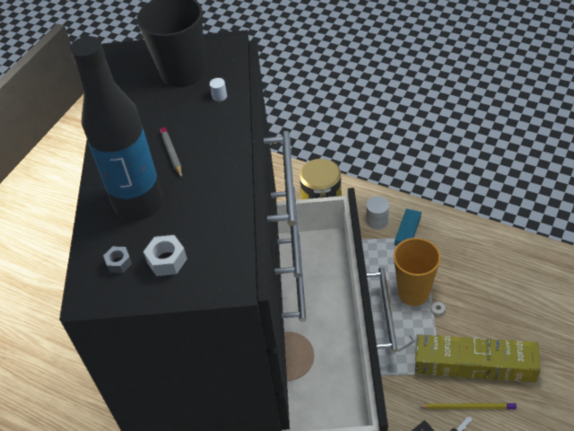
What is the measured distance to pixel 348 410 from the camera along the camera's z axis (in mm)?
1232

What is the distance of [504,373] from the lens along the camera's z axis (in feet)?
4.05

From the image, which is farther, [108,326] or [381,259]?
[381,259]

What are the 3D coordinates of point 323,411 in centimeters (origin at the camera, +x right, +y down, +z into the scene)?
(5.6, 30.4, 123.4)

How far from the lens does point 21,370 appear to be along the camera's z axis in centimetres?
133.3

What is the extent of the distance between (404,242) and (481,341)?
0.20m

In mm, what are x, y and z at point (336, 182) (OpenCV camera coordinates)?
(88, -58, 1405)

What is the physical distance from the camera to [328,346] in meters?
1.31

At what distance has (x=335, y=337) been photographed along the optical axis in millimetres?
1317

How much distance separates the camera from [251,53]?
3.659 ft

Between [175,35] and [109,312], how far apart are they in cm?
35.8

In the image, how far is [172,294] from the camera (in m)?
0.85

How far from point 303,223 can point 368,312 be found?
27.4 cm

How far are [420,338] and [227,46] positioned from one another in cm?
54.5

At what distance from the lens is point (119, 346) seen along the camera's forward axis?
0.89 meters

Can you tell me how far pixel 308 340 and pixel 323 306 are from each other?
73 millimetres

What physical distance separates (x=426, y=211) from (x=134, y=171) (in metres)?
0.75

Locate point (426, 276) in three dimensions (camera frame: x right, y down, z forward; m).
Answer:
(0.223, 0.097, 1.269)

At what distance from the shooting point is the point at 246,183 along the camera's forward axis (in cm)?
94.7
